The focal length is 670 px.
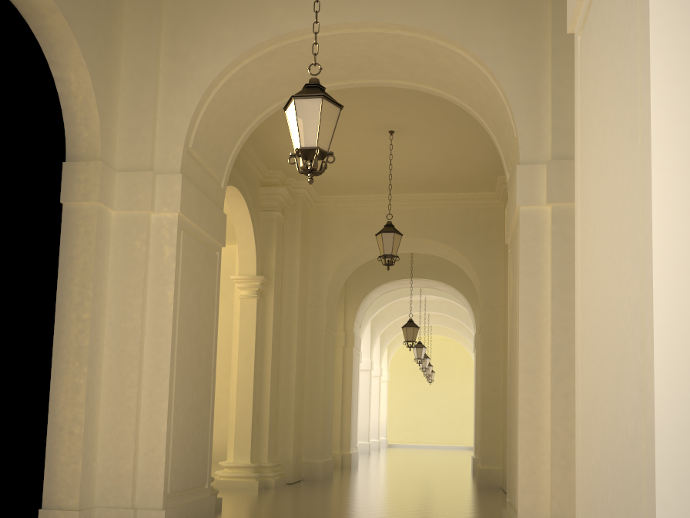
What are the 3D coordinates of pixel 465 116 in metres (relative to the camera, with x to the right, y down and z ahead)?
(2.06, -2.39, 11.94)

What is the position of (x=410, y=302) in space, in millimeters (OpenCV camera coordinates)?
(2845, 1885, 29145)

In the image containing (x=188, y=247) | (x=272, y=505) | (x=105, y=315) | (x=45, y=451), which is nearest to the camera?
(x=45, y=451)

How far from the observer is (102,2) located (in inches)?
297

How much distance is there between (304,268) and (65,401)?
906 centimetres

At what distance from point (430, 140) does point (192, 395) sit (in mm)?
7298

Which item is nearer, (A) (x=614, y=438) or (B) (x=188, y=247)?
(A) (x=614, y=438)

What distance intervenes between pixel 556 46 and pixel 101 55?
467 centimetres

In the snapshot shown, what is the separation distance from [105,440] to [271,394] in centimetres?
699

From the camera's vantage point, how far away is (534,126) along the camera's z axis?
23.2 feet

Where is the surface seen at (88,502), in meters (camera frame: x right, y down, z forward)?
(-2.62, 2.47, 6.63)

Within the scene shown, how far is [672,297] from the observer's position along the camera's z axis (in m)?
2.15

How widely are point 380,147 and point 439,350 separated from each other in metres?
29.5

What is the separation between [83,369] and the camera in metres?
6.79

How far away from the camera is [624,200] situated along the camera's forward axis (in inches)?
102

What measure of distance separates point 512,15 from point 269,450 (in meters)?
9.42

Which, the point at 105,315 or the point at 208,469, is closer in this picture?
the point at 105,315

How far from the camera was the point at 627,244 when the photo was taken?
2528mm

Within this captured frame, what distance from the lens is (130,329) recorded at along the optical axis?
7.13m

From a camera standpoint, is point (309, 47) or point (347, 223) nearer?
point (309, 47)

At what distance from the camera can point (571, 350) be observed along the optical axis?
637cm

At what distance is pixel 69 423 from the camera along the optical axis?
6.68m

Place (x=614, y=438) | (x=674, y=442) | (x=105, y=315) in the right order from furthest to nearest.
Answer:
(x=105, y=315), (x=614, y=438), (x=674, y=442)
